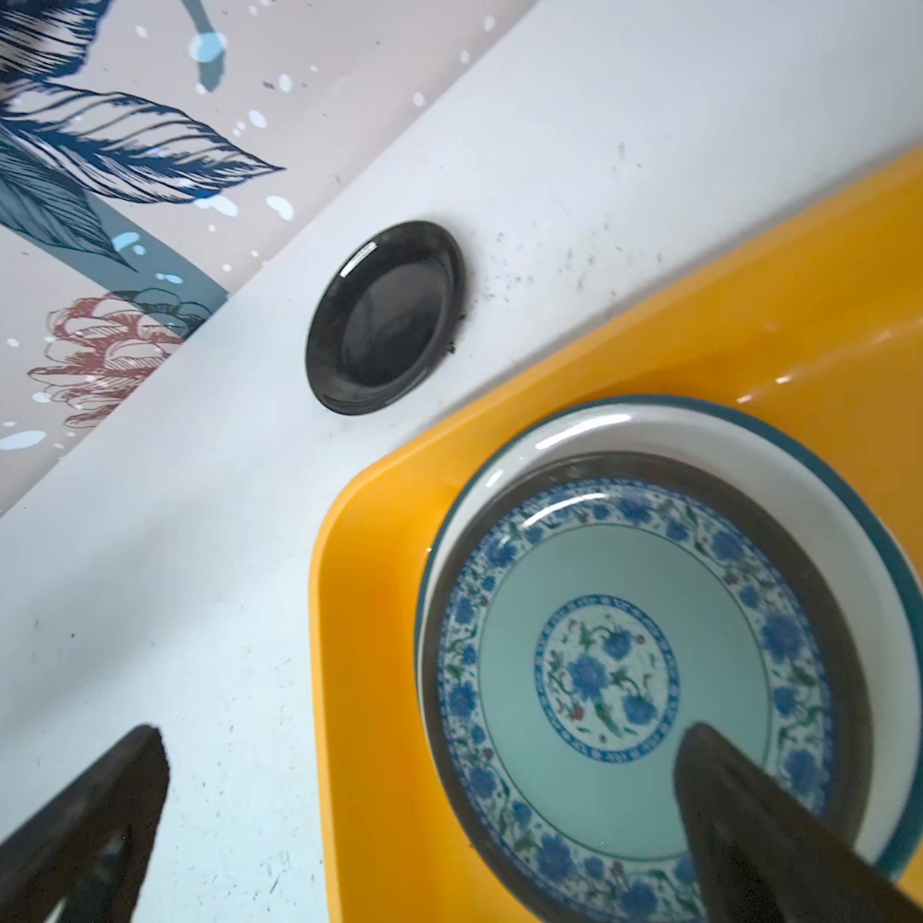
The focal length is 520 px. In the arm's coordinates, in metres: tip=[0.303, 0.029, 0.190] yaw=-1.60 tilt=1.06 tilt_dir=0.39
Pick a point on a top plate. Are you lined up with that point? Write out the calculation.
Top plate: pixel (606, 671)
Spot straight below the gripper: (620, 736)
Offset right in the image ≈ -0.002 m
Offset up in the image ≈ 0.020 m
Image right, in the arm's axes = (cos(yaw), sin(yaw)) = (cos(-1.60), sin(-1.60)) = (-0.029, -1.000)
Image up, in the arm's axes = (-sin(yaw), cos(yaw)) = (1.000, -0.029)
Move = offset right × image right + offset up × image up = -0.002 × (-0.029, -1.000) + 0.020 × (1.000, -0.029) = (0.020, 0.001) m
New position = tip + move = (0.303, 0.029) + (0.020, 0.001) = (0.323, 0.030) m
Distance to move = √(0.020² + 0.001²) = 0.02002 m
Lined up (within 0.02 m)? 0.02002 ≥ 0.02, so no
